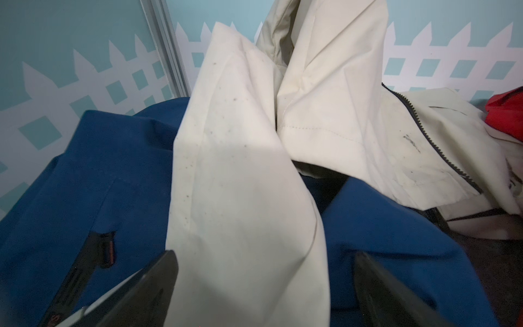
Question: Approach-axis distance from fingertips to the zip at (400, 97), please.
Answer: roughly 19.6cm

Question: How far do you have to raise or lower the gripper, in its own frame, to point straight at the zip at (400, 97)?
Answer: 4.6cm up

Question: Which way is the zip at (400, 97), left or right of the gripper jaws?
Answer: right

